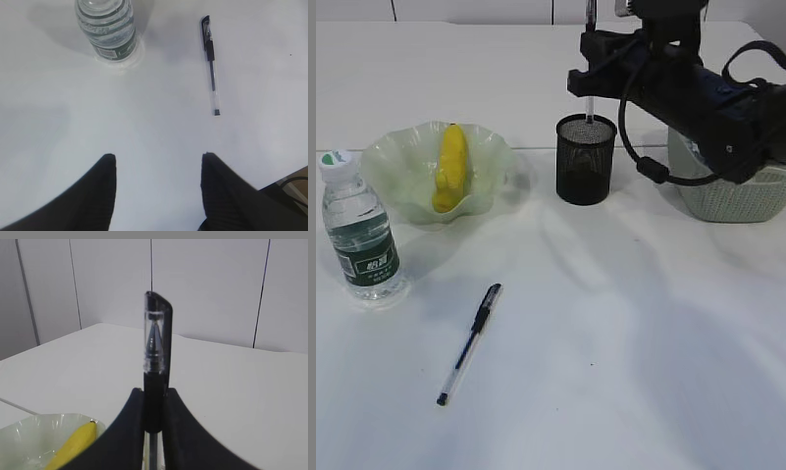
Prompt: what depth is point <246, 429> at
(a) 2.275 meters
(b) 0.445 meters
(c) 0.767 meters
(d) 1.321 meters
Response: b

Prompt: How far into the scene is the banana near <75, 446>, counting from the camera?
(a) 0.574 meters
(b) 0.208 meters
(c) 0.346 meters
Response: c

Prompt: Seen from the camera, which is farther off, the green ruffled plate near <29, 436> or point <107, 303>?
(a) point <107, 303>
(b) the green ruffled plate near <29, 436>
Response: a

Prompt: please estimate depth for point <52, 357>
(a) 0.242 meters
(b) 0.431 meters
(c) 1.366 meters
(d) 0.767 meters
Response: d

